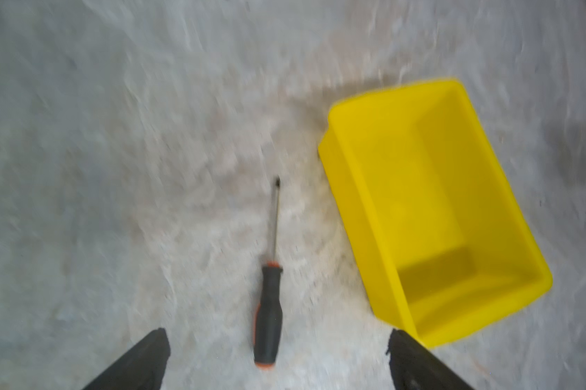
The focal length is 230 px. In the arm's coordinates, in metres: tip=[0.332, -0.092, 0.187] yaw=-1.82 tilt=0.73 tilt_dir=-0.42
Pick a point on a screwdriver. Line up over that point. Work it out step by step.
Screwdriver: at (269, 311)
Going straight down, the gripper lands at: (258, 288)
Offset right in the picture ≈ 0.011 m
Offset up in the picture ≈ -0.018 m
Picture right, in the arm's axes = (cos(yaw), sin(yaw)) = (cos(-1.82), sin(-1.82)) = (-0.247, -0.969)
Picture up, in the arm's axes = (-sin(yaw), cos(yaw)) = (0.969, -0.247)
Move = offset right · picture right + offset up · picture up = 0.011 · (-0.247, -0.969) + (-0.018) · (0.969, -0.247) = (-0.020, -0.006) m
New position = tip + move = (0.332, -0.092) + (-0.020, -0.006) = (0.312, -0.098) m
Distance to move = √((-0.020)² + (-0.006)²) = 0.021 m
Lined up already (within 0.02 m)? 0.021 ≥ 0.02, so no
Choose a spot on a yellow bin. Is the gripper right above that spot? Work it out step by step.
Yellow bin: at (453, 267)
Going straight down, the gripper lands at: (258, 288)
Offset right in the picture ≈ 0.254 m
Offset up in the picture ≈ 0.018 m
Picture right, in the arm's axes = (cos(yaw), sin(yaw)) = (cos(-1.82), sin(-1.82)) = (-0.247, -0.969)
Picture up, in the arm's axes = (-sin(yaw), cos(yaw)) = (0.969, -0.247)
Move = offset right · picture right + offset up · picture up = 0.254 · (-0.247, -0.969) + 0.018 · (0.969, -0.247) = (-0.045, -0.251) m
New position = tip + move = (0.332, -0.092) + (-0.045, -0.251) = (0.287, -0.343) m
Distance to move = √((-0.045)² + (-0.251)²) = 0.255 m
Lined up (within 0.02 m)? 0.255 ≥ 0.02, so no
